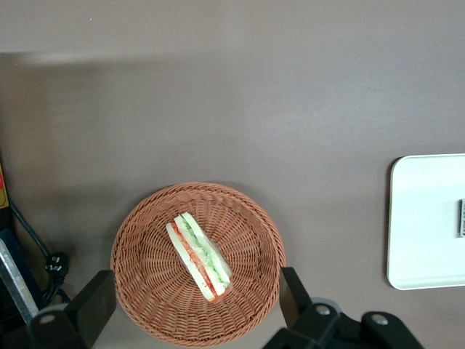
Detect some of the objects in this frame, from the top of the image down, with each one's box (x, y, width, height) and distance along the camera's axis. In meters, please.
- white tray: [387, 154, 78, 136]; 0.555 m
- brown wicker basket: [111, 182, 175, 165]; 0.517 m
- sandwich: [166, 212, 66, 90]; 0.421 m

